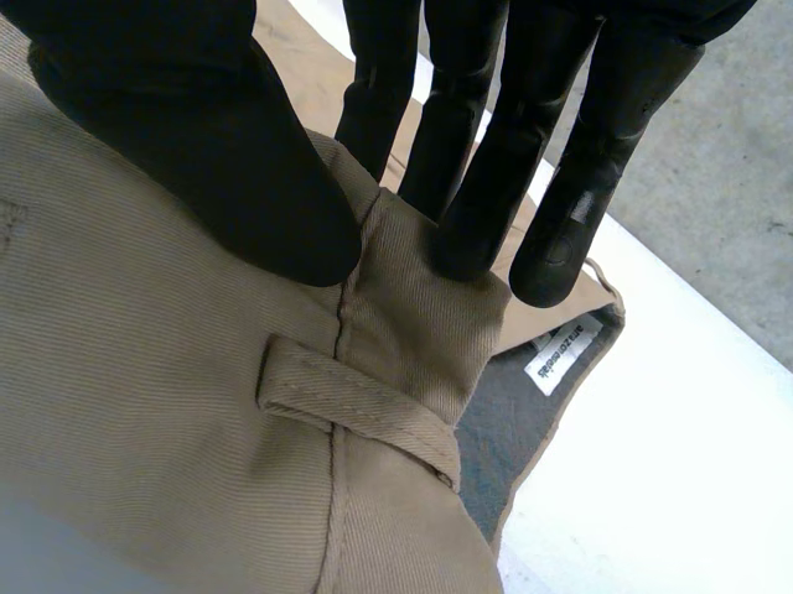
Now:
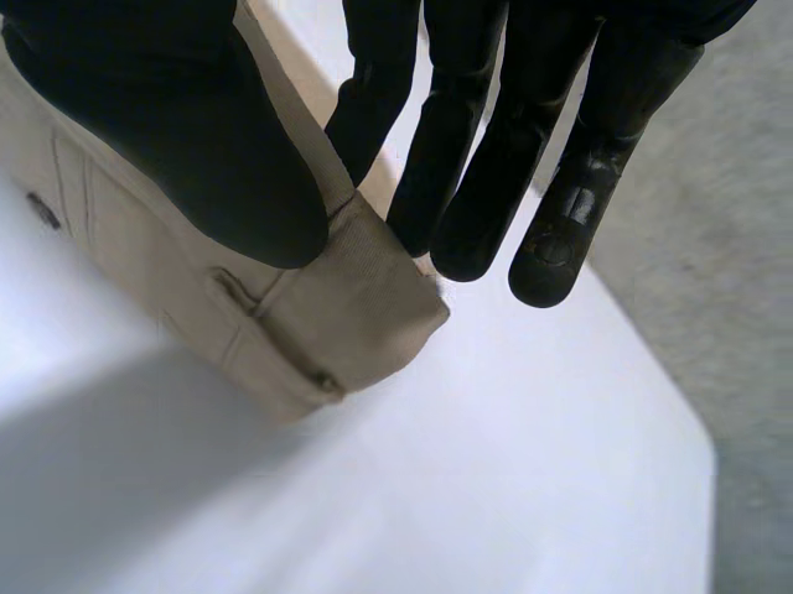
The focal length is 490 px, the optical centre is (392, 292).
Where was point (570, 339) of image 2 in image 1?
[678, 334]
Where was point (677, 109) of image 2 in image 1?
[724, 42]
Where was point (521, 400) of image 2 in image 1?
[677, 427]
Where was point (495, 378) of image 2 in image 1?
[637, 402]
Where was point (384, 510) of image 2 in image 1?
out of view
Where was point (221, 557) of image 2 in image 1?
out of view
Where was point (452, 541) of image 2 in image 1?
out of view
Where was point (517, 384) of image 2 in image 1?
[663, 405]
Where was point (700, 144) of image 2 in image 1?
[762, 75]
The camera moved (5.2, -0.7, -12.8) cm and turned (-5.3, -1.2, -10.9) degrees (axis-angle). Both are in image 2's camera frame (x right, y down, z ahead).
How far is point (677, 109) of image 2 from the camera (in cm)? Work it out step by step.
Match in image 1: (724, 42)
Lens distortion: small
With the camera's turn undone = (724, 42) rotated by (5.3, 1.2, 10.9) degrees = (804, 52)
Shift in x = 804 - 677 = 127 px
Pixels from centre = 804 - 392 = 412 px
Depth = (focal length × move right - pixels from centre × move ahead) / shift = (490 × 5.2 - 412 × (-12.8)) / 127 = (2548 - (-5273.6)) / 127 = 7821.6 / 127 = 61.6 cm
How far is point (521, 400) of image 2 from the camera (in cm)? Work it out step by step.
Match in image 1: (677, 427)
Lens distortion: small
With the camera's turn undone = (677, 427) rotated by (5.3, 1.2, 10.9) degrees = (657, 432)
Shift in x = 657 - 521 = 136 px
Pixels from centre = 657 - 392 = 265 px
Depth = (focal length × move right - pixels from centre × move ahead) / shift = (490 × 5.2 - 265 × (-12.8)) / 136 = (2548 - (-3392)) / 136 = 5940 / 136 = 43.7 cm
